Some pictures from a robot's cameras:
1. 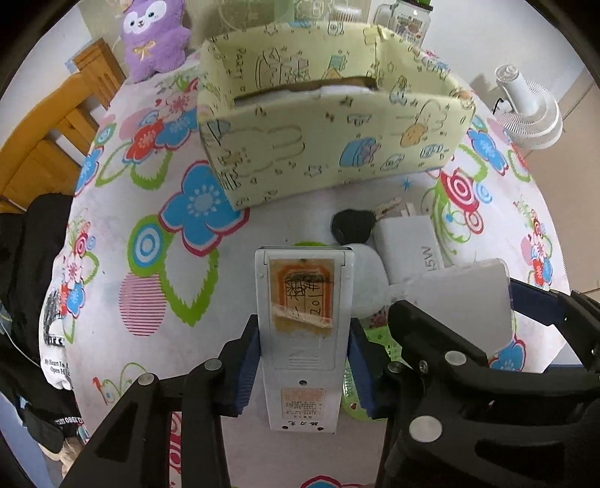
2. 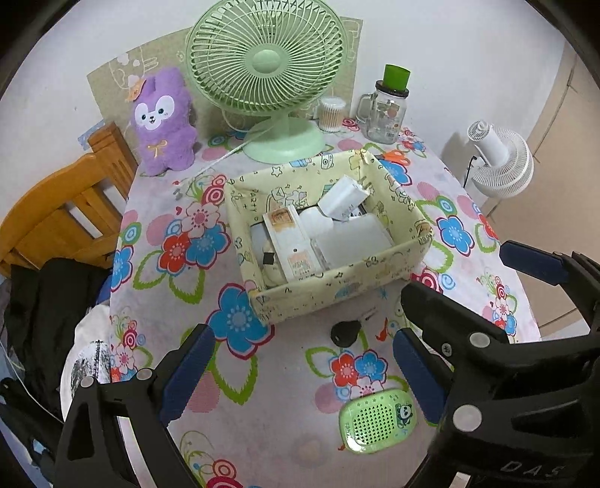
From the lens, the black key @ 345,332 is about 0.26 metres away.
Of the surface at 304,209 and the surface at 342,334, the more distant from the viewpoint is the surface at 304,209.
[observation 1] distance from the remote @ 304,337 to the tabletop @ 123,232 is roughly 0.21 metres
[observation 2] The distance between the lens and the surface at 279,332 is 0.27 metres.
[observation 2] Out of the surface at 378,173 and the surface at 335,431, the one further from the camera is the surface at 378,173.
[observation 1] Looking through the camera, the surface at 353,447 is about 0.14 metres away.
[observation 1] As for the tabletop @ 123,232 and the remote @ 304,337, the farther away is the tabletop.
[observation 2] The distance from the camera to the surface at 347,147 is 0.44 metres.
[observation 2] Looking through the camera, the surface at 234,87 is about 0.23 metres away.
